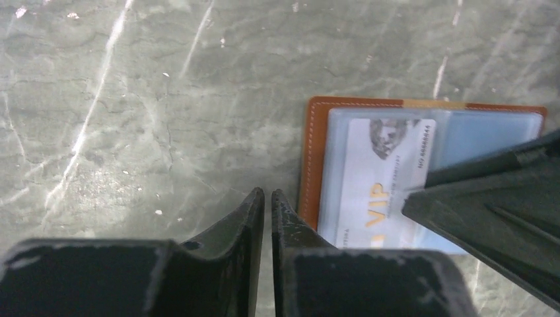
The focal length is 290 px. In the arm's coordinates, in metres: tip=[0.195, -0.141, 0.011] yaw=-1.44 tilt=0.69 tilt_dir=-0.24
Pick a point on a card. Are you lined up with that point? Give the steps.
Card: at (389, 143)
Where the gripper would land if it went straight down: (264, 188)
Gap right in the image ~ 0.065 m
Gap up in the image ~ 0.025 m
Image right, in the arm's axes = (cos(yaw), sin(yaw)) = (cos(-1.44), sin(-1.44)) = (0.130, -0.991)
Image up, in the arm's axes = (-sin(yaw), cos(yaw)) = (0.991, 0.130)
Move = gap right * image right + gap up * image up = 0.065 * (0.130, -0.991) + 0.025 * (0.991, 0.130) = (0.033, -0.061) m
Target = tip + move = (0.195, -0.141) + (0.033, -0.061) = (0.228, -0.202) m
Length of the move = sqrt(0.033**2 + (-0.061)**2) = 0.069 m
Lined up (within 0.02 m)? 0.069 >= 0.02, so no
